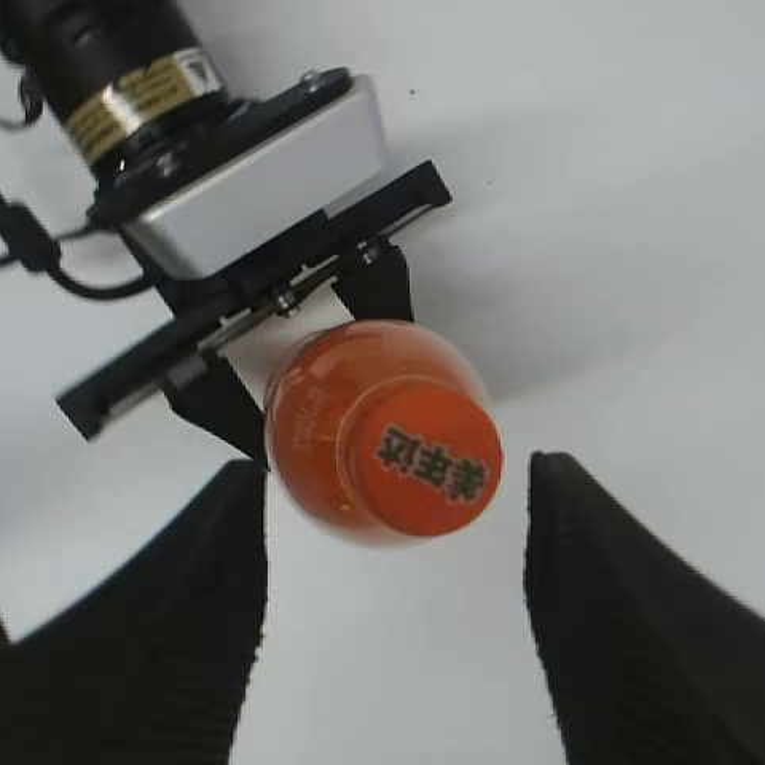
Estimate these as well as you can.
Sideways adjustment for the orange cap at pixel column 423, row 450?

The off-center distance of the orange cap at pixel column 423, row 450 from the gripper centerline is 0.4 cm right.

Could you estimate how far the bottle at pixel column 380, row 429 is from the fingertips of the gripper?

The distance separating the bottle at pixel column 380, row 429 from the fingertips is 2.9 cm.

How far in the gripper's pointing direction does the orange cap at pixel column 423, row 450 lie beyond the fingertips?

The forward distance from the fingertips along the approach axis to the orange cap at pixel column 423, row 450 is 2.7 cm.

